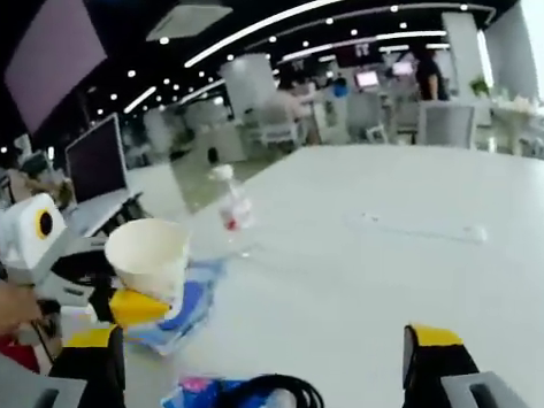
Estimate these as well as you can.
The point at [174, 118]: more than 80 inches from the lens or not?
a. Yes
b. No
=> a.
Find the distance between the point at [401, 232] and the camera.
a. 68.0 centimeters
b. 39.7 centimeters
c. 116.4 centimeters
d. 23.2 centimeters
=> b.
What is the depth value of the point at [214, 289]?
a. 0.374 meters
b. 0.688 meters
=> a.
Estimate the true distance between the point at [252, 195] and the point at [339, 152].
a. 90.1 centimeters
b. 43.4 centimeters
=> b.
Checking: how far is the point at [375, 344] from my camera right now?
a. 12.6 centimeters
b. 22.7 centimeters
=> b.
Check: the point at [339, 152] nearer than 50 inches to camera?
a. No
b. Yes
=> b.
